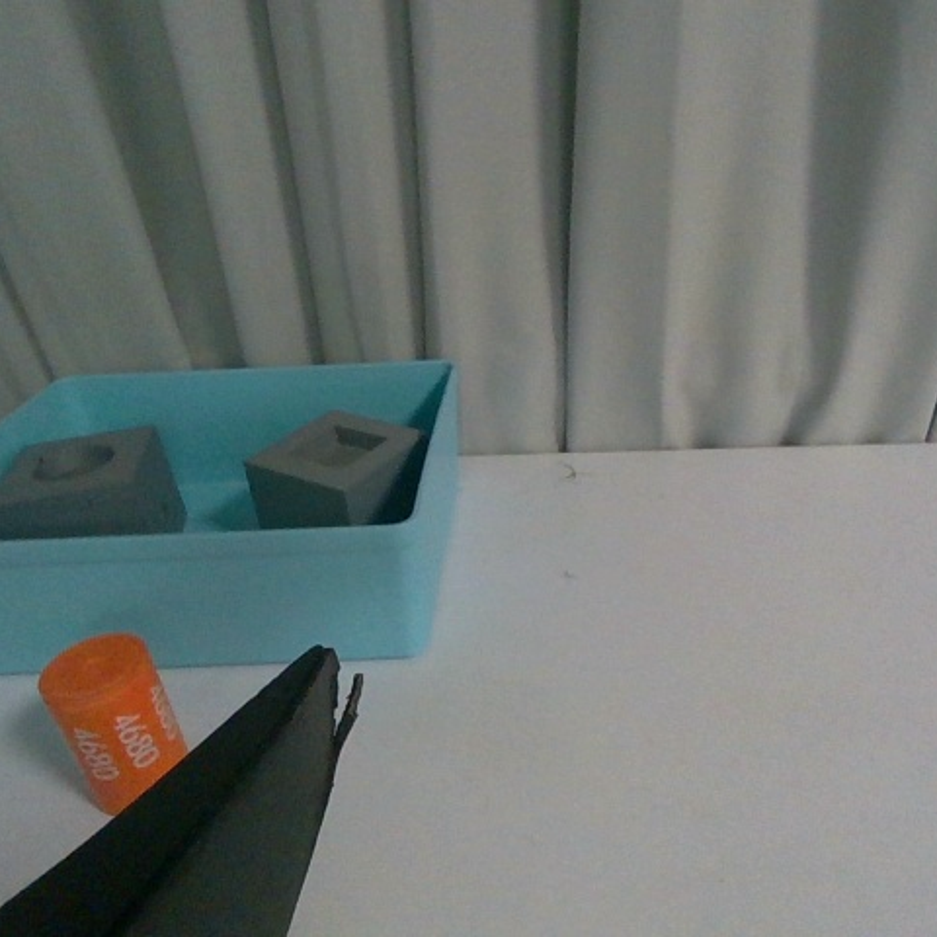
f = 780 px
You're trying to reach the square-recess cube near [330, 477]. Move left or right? Left.
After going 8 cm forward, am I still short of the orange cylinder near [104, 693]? Yes.
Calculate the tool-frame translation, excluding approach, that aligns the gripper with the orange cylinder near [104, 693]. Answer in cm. Left by 21.5 cm and down by 18.9 cm.
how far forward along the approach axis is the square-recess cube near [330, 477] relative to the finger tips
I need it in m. 0.355 m.
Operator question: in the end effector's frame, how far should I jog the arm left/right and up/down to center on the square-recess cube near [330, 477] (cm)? Left by 15.7 cm and down by 18.0 cm.
